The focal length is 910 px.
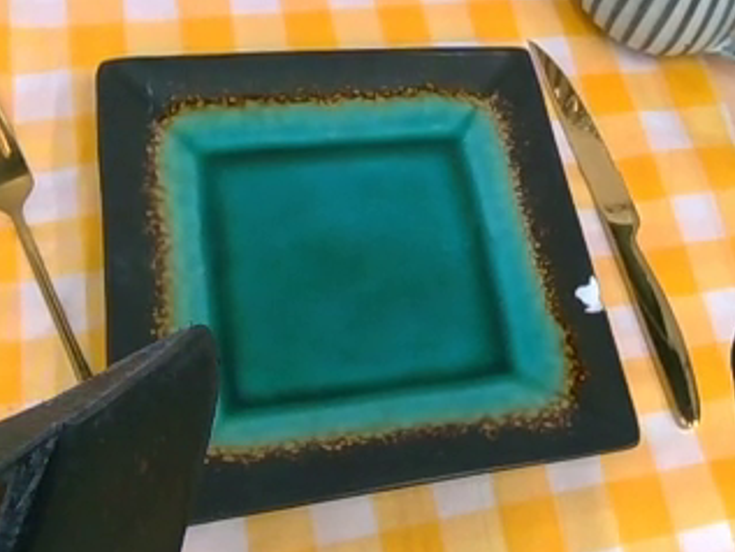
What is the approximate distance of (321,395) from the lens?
37.7cm

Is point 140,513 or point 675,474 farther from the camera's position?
point 675,474

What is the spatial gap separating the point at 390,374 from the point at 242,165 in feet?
0.379

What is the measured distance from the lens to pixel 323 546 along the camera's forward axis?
1.190ft

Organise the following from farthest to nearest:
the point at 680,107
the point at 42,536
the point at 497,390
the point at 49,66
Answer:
1. the point at 680,107
2. the point at 49,66
3. the point at 497,390
4. the point at 42,536

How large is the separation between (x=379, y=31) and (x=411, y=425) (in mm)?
208

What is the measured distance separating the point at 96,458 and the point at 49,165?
13.27 inches

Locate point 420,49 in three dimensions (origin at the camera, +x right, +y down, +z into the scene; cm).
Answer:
(2.7, -11.1, 44.2)

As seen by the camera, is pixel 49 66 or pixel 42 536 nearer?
pixel 42 536

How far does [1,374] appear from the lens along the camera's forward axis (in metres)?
0.376

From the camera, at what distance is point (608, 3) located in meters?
0.452

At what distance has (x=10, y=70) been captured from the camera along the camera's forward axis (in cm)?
43.1

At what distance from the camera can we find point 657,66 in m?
0.479

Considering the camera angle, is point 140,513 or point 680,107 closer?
point 140,513

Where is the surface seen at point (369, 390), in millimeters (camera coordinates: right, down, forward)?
(2, 47, 379)

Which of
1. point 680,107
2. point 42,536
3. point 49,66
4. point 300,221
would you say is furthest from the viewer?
point 680,107

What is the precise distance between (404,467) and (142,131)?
18.3 centimetres

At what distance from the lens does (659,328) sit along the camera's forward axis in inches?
16.33

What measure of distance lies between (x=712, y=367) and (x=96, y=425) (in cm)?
36.1

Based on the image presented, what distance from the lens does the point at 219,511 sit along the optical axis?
348 mm

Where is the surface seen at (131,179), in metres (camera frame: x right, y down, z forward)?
(-0.098, -0.041, 0.397)

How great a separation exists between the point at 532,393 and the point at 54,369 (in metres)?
0.193

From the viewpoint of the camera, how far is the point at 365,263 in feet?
1.326
